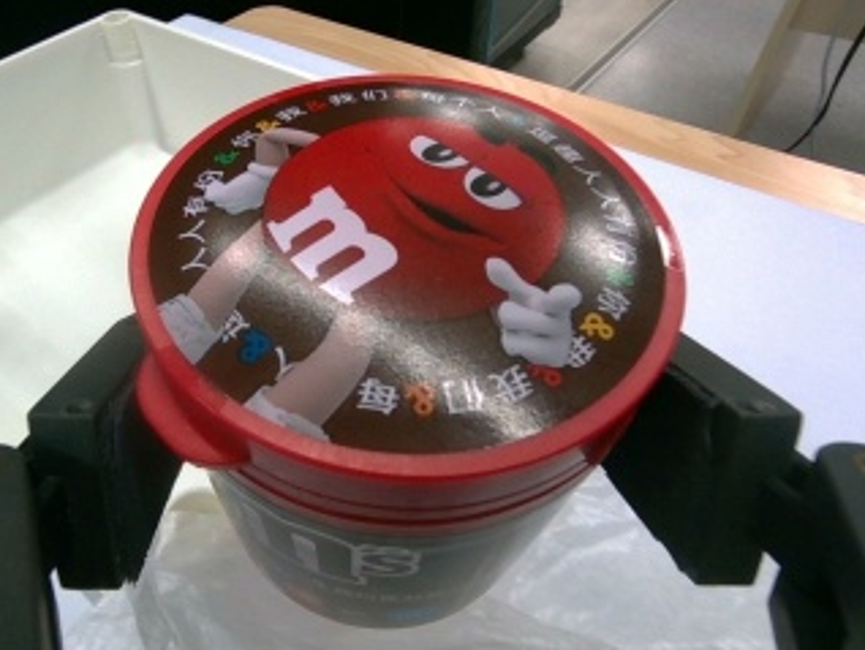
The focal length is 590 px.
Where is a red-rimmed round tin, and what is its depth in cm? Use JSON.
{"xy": [406, 276], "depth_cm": 7.1}
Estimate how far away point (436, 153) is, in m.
0.083
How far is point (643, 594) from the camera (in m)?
0.197
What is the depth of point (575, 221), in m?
0.076
